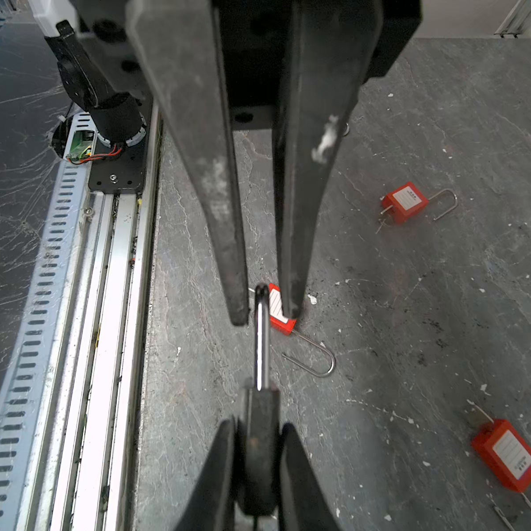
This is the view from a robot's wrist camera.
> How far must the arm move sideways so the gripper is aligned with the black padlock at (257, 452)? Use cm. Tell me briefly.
0.1 centimetres right, approximately.
